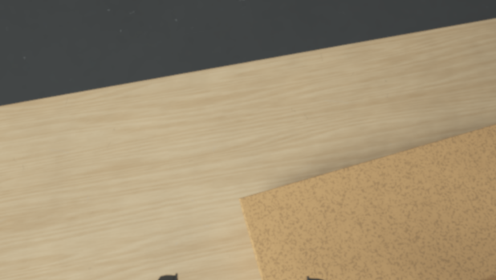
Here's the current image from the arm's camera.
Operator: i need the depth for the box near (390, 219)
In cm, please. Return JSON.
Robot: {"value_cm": 21.0}
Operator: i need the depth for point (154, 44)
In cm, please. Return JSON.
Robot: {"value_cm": 33.9}
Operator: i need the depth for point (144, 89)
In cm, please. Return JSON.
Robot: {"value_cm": 31.1}
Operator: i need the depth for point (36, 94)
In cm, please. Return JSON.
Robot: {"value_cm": 32.0}
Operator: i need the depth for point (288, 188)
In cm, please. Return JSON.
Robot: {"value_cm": 22.5}
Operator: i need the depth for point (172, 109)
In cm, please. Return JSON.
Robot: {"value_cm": 29.7}
